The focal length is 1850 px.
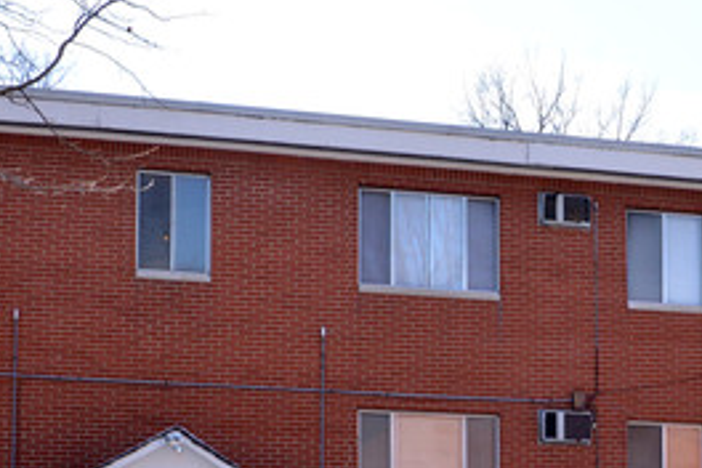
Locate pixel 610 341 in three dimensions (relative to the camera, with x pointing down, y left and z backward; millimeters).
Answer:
(1269, -3069, -21744)

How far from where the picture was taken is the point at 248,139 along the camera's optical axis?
2062 centimetres

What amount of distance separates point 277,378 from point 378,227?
2.13 meters

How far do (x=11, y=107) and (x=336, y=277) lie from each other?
13.2 ft

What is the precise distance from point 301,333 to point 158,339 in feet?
5.25

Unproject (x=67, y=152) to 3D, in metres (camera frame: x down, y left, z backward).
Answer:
(-0.86, 3.03, -20.36)

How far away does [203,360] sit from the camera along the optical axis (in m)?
20.6

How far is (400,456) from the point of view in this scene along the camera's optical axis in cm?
2111

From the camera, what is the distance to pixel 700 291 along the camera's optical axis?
22.2 metres

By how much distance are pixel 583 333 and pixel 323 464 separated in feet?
11.5

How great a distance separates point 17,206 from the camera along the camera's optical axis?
20318 mm

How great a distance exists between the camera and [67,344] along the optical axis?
20.2 metres

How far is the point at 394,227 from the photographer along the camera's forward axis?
841 inches

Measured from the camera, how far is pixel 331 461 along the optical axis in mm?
20761

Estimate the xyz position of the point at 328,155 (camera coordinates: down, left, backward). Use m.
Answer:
(-0.88, 0.25, -21.01)

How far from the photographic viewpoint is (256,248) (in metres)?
20.8

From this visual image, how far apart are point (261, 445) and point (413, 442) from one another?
70.8 inches

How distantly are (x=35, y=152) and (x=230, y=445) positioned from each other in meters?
3.78
